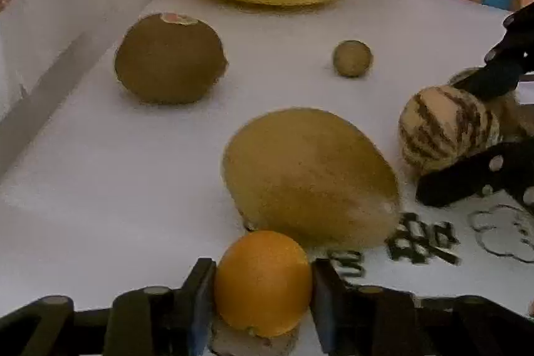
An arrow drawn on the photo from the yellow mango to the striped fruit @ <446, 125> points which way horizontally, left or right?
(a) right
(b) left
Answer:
(a)
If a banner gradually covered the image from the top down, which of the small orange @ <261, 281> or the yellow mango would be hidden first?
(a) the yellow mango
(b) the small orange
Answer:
(a)
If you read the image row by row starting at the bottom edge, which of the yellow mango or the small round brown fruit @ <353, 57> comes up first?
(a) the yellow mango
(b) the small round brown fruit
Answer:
(a)
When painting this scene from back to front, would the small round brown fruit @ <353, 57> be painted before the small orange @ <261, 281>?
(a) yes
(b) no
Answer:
(a)
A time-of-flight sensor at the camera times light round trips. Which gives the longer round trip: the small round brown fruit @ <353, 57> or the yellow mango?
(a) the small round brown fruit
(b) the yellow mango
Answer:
(a)
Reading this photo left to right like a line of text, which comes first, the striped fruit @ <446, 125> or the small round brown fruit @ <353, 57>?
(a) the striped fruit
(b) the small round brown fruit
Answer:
(b)
